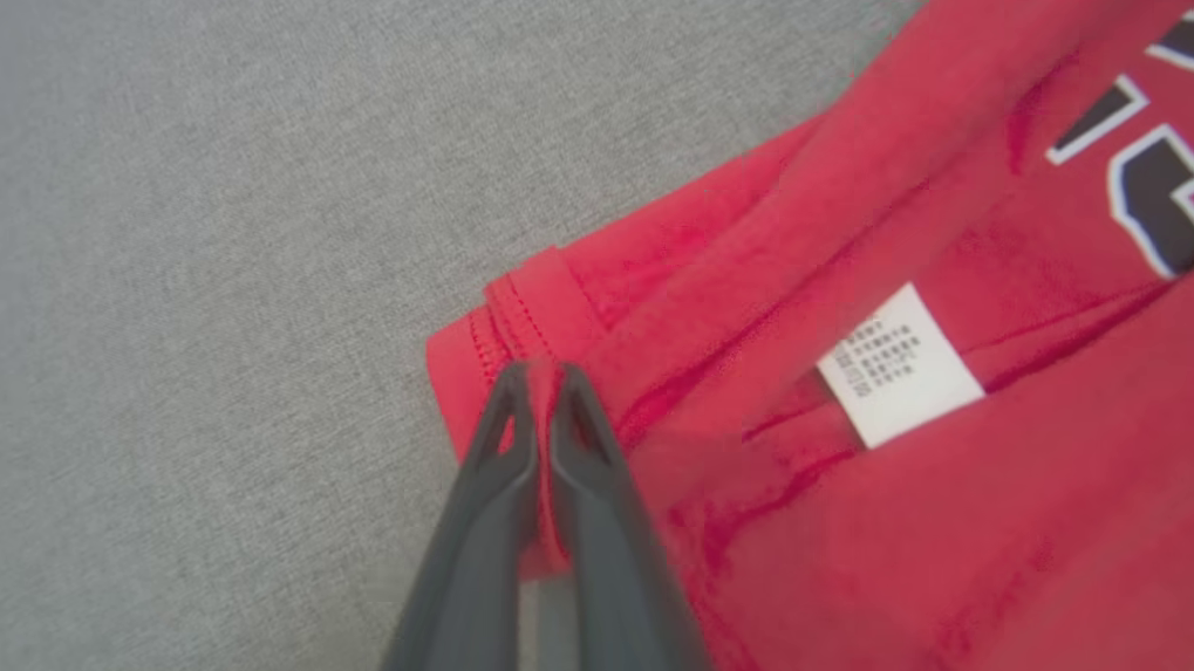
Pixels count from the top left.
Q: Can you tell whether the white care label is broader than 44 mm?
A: No
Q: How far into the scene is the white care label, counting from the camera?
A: 118 mm from the camera.
